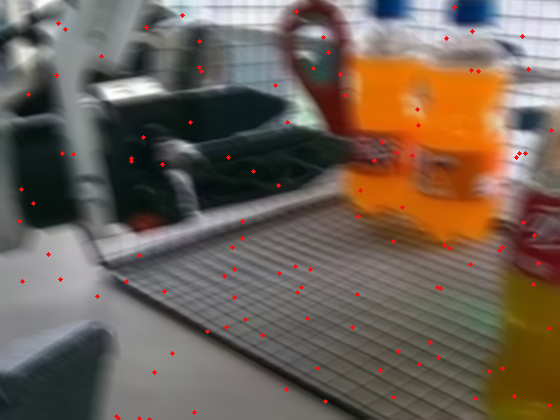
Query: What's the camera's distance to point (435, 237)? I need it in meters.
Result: 0.490
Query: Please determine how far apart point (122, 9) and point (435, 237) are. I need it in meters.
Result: 0.281
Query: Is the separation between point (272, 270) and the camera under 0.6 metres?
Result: yes
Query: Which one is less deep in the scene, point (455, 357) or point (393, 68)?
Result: point (455, 357)
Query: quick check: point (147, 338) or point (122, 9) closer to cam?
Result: point (122, 9)
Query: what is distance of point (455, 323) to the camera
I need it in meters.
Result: 0.385
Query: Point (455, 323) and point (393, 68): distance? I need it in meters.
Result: 0.216
